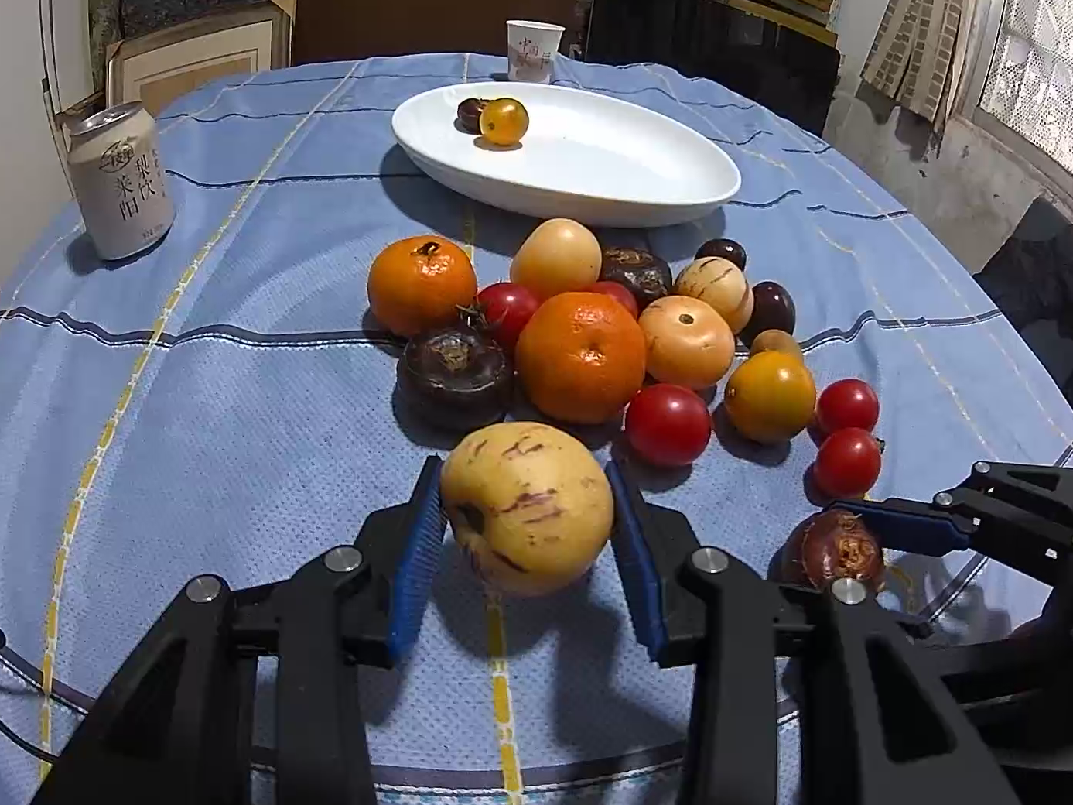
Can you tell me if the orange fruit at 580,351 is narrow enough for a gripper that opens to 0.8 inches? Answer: nope
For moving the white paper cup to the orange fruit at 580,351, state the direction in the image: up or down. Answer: down
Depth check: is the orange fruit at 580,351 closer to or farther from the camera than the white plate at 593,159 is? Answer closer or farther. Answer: closer
